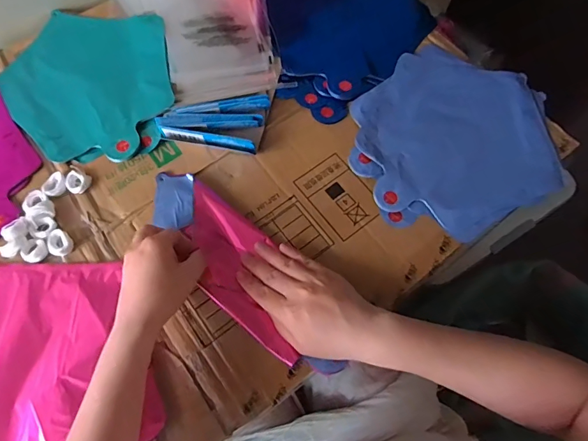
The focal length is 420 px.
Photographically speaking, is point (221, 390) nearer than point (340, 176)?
Yes

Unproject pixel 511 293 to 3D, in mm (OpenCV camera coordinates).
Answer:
(458, 151, 918)

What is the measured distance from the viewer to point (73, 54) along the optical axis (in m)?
0.537

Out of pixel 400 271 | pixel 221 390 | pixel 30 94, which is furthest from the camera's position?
pixel 30 94

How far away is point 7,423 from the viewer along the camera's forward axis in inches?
14.84

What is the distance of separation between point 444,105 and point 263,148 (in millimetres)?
241

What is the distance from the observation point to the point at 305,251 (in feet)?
1.503

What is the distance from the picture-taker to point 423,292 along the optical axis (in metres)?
0.973

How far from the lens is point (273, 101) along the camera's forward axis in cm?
52.3

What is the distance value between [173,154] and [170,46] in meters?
0.166

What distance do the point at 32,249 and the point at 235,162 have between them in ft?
0.775

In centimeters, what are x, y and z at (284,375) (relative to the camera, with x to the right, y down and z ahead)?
(-1.0, 14.8, 41.2)

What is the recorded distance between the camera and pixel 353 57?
1.807 ft

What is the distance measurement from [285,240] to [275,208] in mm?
40

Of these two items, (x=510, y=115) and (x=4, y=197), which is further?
(x=510, y=115)

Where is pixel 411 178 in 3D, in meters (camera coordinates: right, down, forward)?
(0.136, -0.050, 0.492)

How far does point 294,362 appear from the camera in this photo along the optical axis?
414 mm

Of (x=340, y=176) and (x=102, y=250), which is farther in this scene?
(x=340, y=176)

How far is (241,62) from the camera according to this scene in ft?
1.768

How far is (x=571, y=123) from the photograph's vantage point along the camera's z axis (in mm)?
2187

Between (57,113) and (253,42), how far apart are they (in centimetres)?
26.8

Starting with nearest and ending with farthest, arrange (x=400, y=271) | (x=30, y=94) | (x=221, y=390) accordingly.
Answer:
1. (x=221, y=390)
2. (x=400, y=271)
3. (x=30, y=94)

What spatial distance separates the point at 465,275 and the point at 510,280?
0.086m
